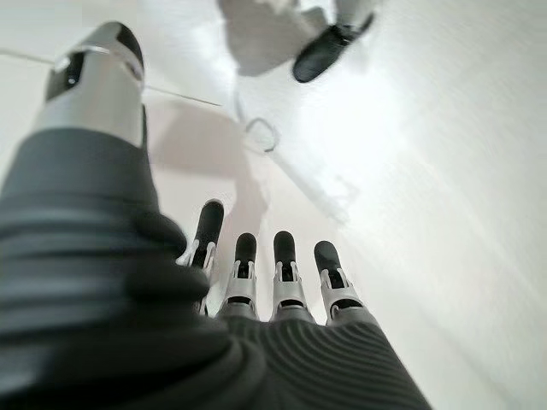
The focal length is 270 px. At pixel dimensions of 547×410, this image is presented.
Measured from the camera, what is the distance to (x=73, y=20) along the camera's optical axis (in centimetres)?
23.1

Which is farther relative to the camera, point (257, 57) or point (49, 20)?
point (257, 57)

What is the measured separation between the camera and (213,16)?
56.5 cm

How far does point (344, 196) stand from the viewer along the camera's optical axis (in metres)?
0.625

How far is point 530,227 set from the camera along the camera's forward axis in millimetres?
604

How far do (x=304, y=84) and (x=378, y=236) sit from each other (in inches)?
15.26

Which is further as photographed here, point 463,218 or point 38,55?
point 463,218

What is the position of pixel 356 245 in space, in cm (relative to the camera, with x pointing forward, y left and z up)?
(64.8, -24.4, -13.4)

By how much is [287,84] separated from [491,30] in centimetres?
39.5

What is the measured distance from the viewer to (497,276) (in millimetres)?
635

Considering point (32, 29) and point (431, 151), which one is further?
point (431, 151)

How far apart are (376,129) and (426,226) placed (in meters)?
0.255

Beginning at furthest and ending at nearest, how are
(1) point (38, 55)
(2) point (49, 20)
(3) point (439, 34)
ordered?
(3) point (439, 34) → (2) point (49, 20) → (1) point (38, 55)

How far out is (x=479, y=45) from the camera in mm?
536

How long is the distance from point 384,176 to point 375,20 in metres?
0.315

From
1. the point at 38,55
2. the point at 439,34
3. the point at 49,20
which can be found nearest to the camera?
the point at 38,55

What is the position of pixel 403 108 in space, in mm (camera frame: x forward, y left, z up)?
(574, -313, 170)

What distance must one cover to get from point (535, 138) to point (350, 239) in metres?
0.420

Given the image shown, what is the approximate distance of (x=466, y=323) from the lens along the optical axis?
2.151ft

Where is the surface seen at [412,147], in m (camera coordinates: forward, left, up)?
(0.590, -0.340, 0.092)

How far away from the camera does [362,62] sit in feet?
1.839

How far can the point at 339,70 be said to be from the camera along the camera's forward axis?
568 mm

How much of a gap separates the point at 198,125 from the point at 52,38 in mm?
151
